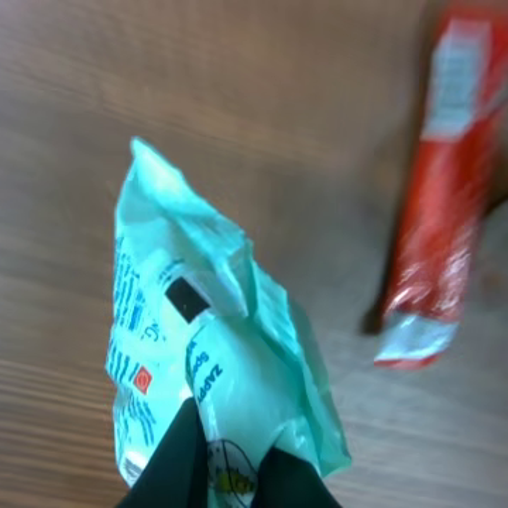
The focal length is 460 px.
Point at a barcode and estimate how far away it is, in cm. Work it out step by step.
Position in the image: (459, 57)
Edge pixels: (431, 77), (480, 83)
Size in pixels = √((480 − 431)² + (83 − 77)²) = 49 px
Physical size ≈ 1.9 cm
Distance from the camera = focal length × physical size ÷ size in pixels = 460 × 1.9 ÷ 49 = 17.8 cm
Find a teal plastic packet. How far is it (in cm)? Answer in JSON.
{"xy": [212, 336], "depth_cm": 8.4}
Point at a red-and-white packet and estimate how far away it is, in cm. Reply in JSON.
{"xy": [481, 33], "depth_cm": 17.3}
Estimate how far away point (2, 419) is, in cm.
24.0
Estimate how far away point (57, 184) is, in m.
0.188
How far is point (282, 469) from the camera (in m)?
0.065
